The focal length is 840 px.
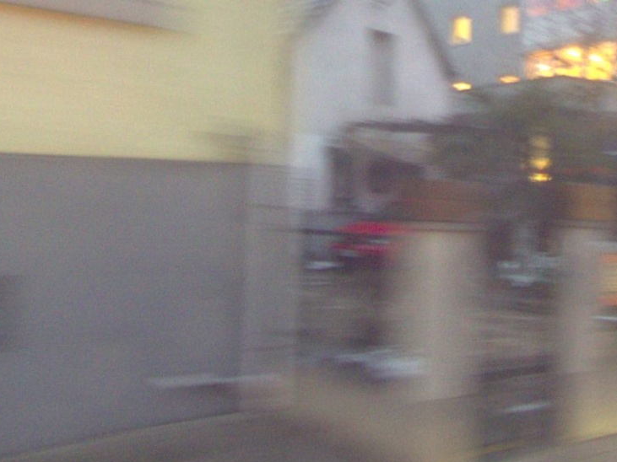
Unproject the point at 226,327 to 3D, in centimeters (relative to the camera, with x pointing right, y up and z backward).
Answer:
(-51, -59, -539)

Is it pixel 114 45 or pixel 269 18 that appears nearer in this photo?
pixel 114 45

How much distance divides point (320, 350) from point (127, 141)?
346 centimetres

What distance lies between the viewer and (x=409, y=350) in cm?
762

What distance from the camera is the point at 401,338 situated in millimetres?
8782

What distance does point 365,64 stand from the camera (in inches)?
708

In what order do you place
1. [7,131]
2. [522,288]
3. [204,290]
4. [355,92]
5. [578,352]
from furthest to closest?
[355,92] > [578,352] > [204,290] > [522,288] > [7,131]

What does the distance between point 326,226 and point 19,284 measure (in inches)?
72.7

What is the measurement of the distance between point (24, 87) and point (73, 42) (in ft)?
1.25

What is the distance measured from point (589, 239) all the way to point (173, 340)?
2.60 meters

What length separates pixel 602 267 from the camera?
5.14 metres

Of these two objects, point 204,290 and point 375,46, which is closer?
point 204,290

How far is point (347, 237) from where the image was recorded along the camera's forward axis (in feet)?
17.3

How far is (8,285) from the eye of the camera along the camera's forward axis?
455 cm

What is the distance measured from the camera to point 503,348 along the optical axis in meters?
8.54

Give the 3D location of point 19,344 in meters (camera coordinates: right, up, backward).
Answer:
(-1.51, -0.58, -4.59)

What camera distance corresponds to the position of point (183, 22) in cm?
520

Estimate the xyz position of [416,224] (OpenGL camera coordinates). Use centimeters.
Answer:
(59, 3, -448)

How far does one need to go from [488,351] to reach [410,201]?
13.4 feet

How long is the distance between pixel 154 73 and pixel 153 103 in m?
0.17

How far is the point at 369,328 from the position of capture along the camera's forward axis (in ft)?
16.0

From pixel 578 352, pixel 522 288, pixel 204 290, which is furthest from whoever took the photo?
pixel 578 352
